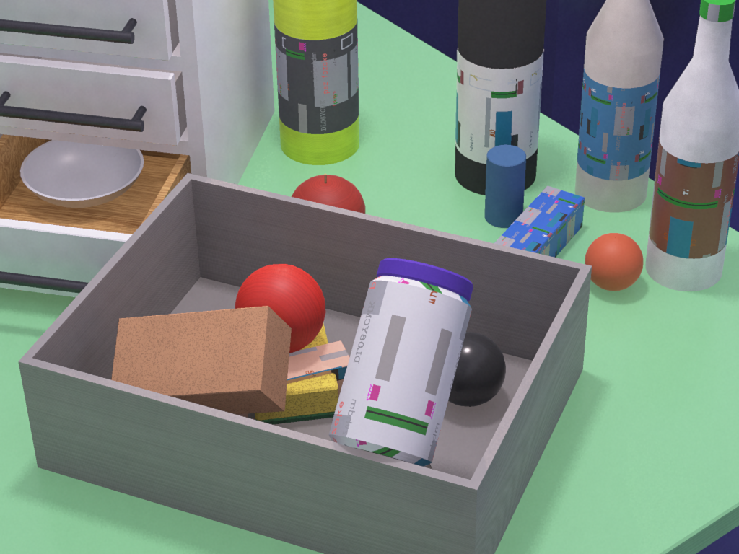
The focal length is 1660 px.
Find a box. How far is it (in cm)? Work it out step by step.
Pixel: (208, 358)
Opposite edges: (116, 349), (287, 362)
Size in pixels = √((287 − 116)² + (362 − 349)²) = 171 px
Real size ≈ 14.8 cm
Distance from the camera = focal length × real size ÷ size in pixels = 1660 × 14.8 ÷ 171 = 143.7 cm
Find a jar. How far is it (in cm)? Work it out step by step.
Pixel: (403, 361)
Opposite edges: (378, 453), (430, 265)
Size in pixels = √((430 − 378)² + (453 − 265)²) = 195 px
Real size ≈ 15.1 cm
Distance from the camera = focal length × real size ÷ size in pixels = 1660 × 15.1 ÷ 195 = 128.5 cm
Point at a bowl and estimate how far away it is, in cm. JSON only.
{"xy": [80, 172], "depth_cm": 176.0}
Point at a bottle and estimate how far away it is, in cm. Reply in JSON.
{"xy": [696, 162], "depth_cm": 153.3}
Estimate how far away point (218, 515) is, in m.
1.377
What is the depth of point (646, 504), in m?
1.392
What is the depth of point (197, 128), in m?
1.630
